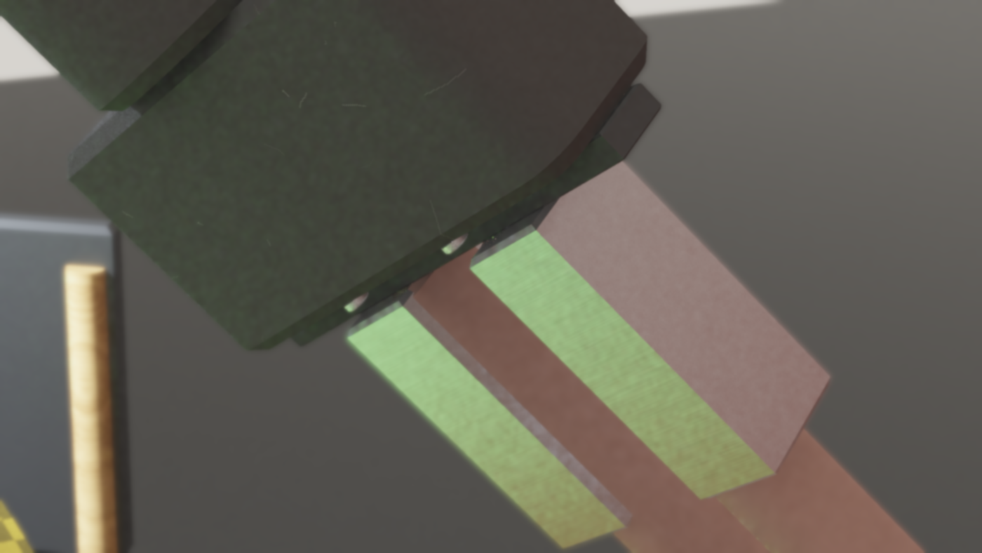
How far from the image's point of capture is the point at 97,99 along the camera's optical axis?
37.2 cm

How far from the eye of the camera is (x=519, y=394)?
1.332 feet

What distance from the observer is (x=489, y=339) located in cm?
40.6

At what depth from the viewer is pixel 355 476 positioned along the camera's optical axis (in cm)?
313.4

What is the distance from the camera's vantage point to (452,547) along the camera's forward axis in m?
2.939

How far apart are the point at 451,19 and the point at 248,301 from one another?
3.66 inches

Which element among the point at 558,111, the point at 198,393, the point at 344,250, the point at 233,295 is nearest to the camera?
the point at 558,111

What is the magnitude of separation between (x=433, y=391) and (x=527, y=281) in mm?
46

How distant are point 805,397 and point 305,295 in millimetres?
91

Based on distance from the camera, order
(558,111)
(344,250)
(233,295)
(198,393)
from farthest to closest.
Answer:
1. (198,393)
2. (233,295)
3. (344,250)
4. (558,111)

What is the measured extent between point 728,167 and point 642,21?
1214mm

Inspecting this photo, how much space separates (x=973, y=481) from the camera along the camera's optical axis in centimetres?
316.2

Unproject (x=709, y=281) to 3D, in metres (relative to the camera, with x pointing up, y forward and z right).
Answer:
(-0.001, 0.382, 0.038)

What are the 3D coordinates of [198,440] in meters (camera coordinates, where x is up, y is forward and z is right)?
(-0.239, 3.234, -0.427)

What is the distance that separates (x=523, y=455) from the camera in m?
0.412

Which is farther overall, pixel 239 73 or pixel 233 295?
pixel 233 295

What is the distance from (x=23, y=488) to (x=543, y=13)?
1351 millimetres

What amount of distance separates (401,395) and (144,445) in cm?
41.5

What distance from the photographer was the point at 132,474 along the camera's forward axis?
10.244 feet

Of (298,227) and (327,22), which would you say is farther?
(298,227)

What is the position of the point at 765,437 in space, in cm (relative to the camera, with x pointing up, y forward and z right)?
(-2.7, 37.8, 4.7)

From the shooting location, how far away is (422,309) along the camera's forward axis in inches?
15.77
